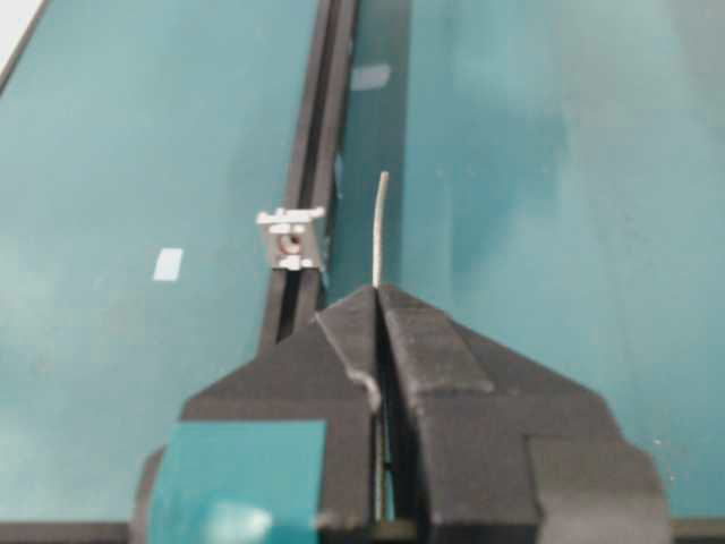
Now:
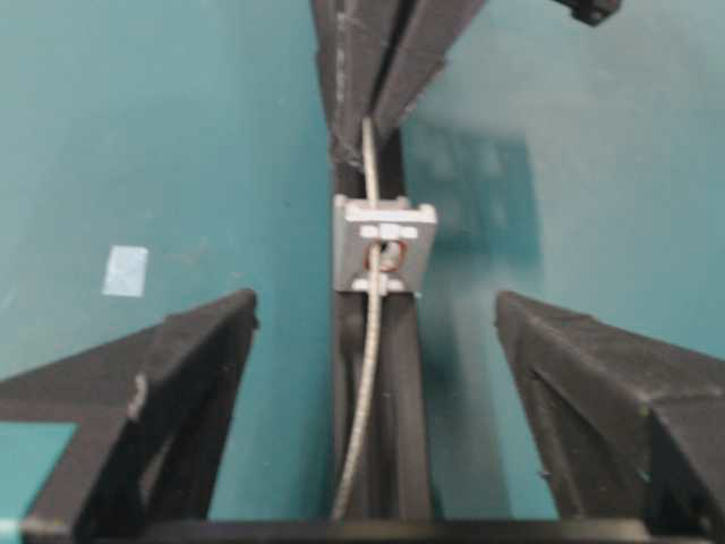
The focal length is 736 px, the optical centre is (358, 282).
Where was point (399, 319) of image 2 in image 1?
[307, 284]
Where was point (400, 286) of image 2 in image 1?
[309, 263]
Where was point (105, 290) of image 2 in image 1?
[155, 277]
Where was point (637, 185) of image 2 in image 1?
[543, 189]
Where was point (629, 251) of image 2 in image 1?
[523, 239]
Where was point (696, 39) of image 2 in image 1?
[626, 66]
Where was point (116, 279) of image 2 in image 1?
[162, 269]
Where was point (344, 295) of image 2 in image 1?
[275, 270]
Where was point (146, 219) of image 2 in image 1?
[185, 230]
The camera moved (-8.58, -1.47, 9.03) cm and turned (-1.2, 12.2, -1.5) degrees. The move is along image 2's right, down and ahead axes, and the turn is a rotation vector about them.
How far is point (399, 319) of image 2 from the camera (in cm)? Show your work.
Match in image 1: (307, 284)
Lens distortion: small
Corrected for the turn = (307, 284) rotated by (1.2, -12.2, 1.5) degrees = (145, 265)
Shift in x = 145 - 399 = -254 px
Pixels from centre = 145 - 358 = -213 px
Depth = (focal length * move right - pixels from centre * move ahead) / shift = (736 * (-8.58) - (-213) * 9.03) / (-254) = (-6314.88 - (-1923.39)) / (-254) = -4391.49 / (-254) = 17.3 cm
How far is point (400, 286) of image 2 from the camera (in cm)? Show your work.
Match in image 1: (309, 263)
Lens distortion: small
Corrected for the turn = (309, 263) rotated by (1.2, -12.2, 1.5) degrees = (147, 243)
Shift in x = 147 - 400 = -253 px
Pixels from centre = 147 - 358 = -211 px
Depth = (focal length * move right - pixels from centre * move ahead) / shift = (736 * (-8.58) - (-211) * 9.03) / (-253) = (-6314.88 - (-1905.33)) / (-253) = -4409.55 / (-253) = 17.4 cm
